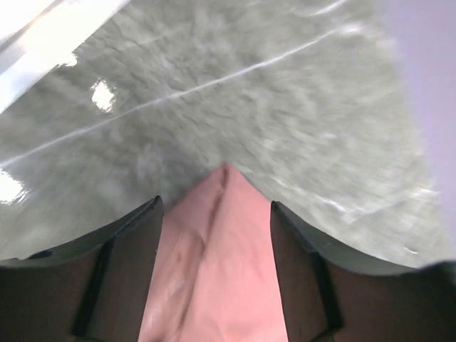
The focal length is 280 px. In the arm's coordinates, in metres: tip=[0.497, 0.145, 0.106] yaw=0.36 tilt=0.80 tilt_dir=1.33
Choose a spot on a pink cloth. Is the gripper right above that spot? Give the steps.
Pink cloth: pixel (214, 290)
Going straight down, the gripper lands at: (163, 170)
Offset right in the image ~ 0.048 m
Offset up in the image ~ -0.133 m
Image right, in the arm's axes = (cos(yaw), sin(yaw)) = (cos(0.36), sin(0.36)) = (0.936, 0.352)
Image up, in the arm's axes = (-sin(yaw), cos(yaw)) = (-0.352, 0.936)
Move = offset right * image right + offset up * image up = 0.048 * (0.936, 0.352) + (-0.133) * (-0.352, 0.936) = (0.092, -0.108) m
Target = tip + move = (0.497, 0.145) + (0.092, -0.108) = (0.589, 0.037) m
Distance to move = sqrt(0.092**2 + (-0.108)**2) = 0.142 m
Lined up (within 0.02 m)? 0.142 >= 0.02, so no
